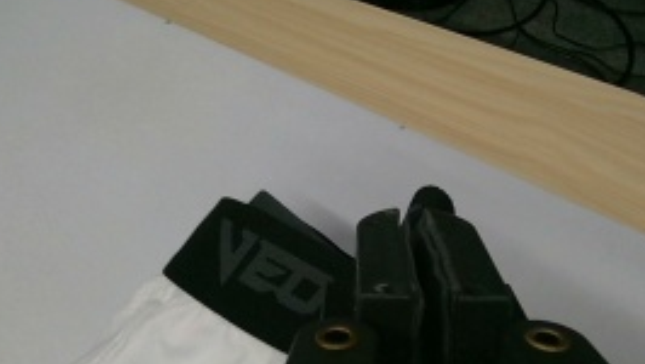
The distance from the camera to the surface at 52,275 is 26 centimeters.
The distance from the camera to the surface at 66,309 is 25 centimeters.
The distance from the camera to the surface at 585,205 is 25 centimeters.
The distance from the camera to the surface at 360,49 is 35 centimeters.
The distance from the camera to the surface at 88,88 is 35 centimeters.
The distance from the camera to the surface at 578,32 is 126 centimeters.
The segment joining the surface at 52,275 and the surface at 360,49 has a length of 22 centimeters.
The camera is separated from the surface at 643,292 by 19 centimeters.
